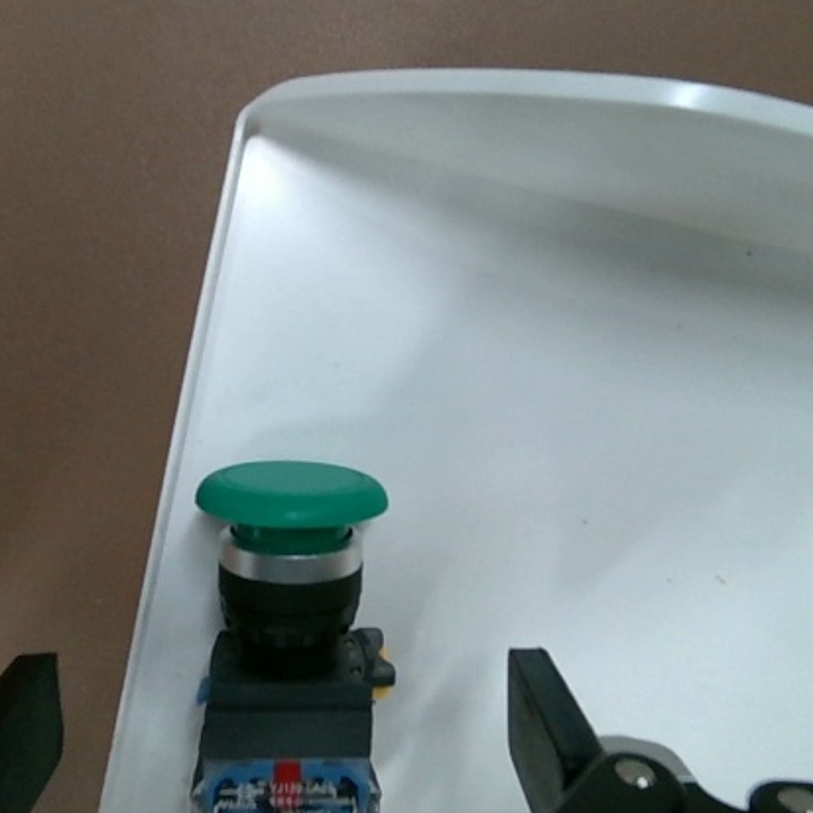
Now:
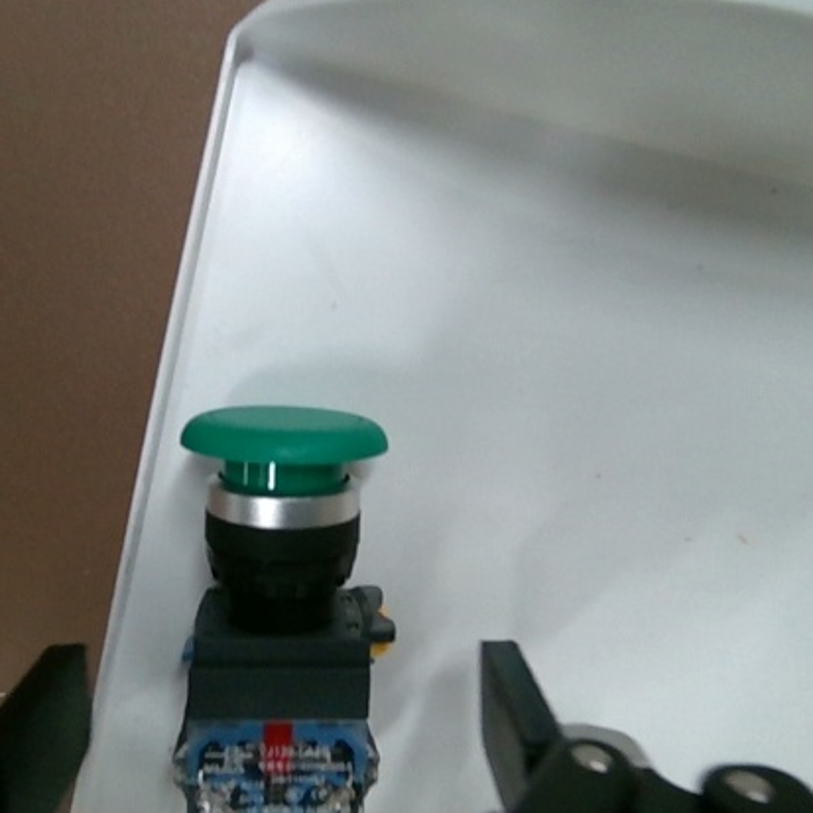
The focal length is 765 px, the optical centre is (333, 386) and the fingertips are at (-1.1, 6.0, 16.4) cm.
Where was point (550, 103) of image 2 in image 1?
[537, 179]
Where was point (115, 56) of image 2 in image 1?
[125, 108]
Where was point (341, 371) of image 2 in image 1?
[344, 426]
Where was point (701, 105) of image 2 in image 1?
[676, 188]
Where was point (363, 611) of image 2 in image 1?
[365, 654]
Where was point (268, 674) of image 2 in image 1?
[277, 716]
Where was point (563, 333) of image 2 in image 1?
[551, 390]
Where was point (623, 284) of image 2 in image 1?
[606, 344]
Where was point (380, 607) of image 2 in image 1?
[381, 649]
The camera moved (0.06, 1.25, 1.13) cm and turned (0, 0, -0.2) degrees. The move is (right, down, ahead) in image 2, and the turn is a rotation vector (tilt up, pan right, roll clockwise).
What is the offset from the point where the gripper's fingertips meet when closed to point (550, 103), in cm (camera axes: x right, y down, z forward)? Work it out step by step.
Match in image 1: (537, 179)
Lens distortion: small
Corrected for the turn = (537, 179) rotated by (0, 0, 0.2) degrees = (538, 180)
Disparity in y = 180 - 103 = 77 px
Pixels from centre = 180 - 386 = -206 px
Depth = (focal length * move down - pixels from centre * move ahead) / disparity = (765 * 1.25 - (-206) * 1.13) / 77 = (956.25 - (-232.78)) / 77 = 1189.03 / 77 = 15.4 cm
Right of the camera = (x - centre x) * depth / focal length = (550 - 333) * 15.4 / 765 = 4.4 cm
Down from the camera = (y - centre y) * depth / focal length = (103 - 386) * 15.4 / 765 = -5.7 cm
From the fingertips = (right, down, depth) - fingertips = (4.4, -5.7, 15.4) - (-1.1, 6.0, 16.4) = (5.5, -11.7, -1.0) cm
Is that point where the fingertips would close? no
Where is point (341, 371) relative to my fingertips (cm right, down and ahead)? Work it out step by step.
Match in image 1: (344, 426)
Lens distortion: small
Corrected for the turn = (344, 426) rotated by (0, 0, 0.2) degrees = (344, 426)
Disparity in y = 426 - 371 = 55 px
Pixels from centre = 426 - 386 = 40 px
Depth = (focal length * move down - pixels from centre * move ahead) / disparity = (765 * 1.25 - 40 * 1.13) / 55 = (956.25 - 45.2) / 55 = 911.05 / 55 = 16.6 cm
Right of the camera = (x - centre x) * depth / focal length = (341 - 333) * 16.6 / 765 = 0.2 cm
Down from the camera = (y - centre y) * depth / focal length = (371 - 386) * 16.6 / 765 = -0.3 cm
From the fingertips = (right, down, depth) - fingertips = (0.2, -0.3, 16.6) - (-1.1, 6.0, 16.4) = (1.3, -6.3, 0.2) cm
Is that point where the fingertips would close? no
